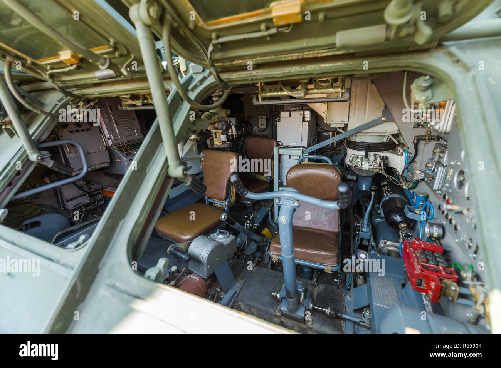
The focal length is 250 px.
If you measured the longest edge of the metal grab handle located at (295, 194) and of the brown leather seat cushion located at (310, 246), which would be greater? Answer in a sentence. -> It'd be the metal grab handle.
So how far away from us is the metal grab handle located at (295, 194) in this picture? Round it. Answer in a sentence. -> The depth is 1.2m.
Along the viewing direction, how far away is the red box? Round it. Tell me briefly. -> Depth: 1.0m.
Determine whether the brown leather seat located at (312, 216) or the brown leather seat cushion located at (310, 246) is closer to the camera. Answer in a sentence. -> It looks like the brown leather seat cushion is nearer.
